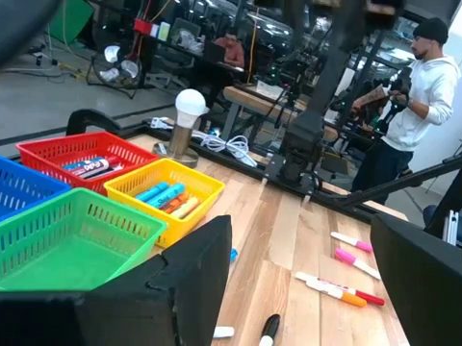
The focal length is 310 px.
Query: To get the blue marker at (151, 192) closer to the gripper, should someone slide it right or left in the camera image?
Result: right
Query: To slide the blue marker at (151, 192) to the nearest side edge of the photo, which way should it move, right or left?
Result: left
